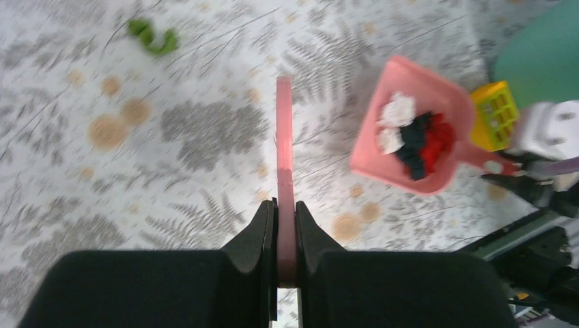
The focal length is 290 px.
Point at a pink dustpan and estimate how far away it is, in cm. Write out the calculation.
Pixel: (441, 97)
Opposite edges: (368, 110), (513, 164)
Span in pixels = √((513 − 368)² + (164 − 110)²) = 155 px
Actual span ≈ 19.6 cm
Distance from the camera = focal length × actual span ÷ span in pixels = 290 × 19.6 ÷ 155 = 36.7 cm
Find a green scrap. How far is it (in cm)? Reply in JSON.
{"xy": [139, 25], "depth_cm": 32.9}
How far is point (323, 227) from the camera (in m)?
0.407
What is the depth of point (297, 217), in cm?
11.4
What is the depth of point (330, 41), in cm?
39.0
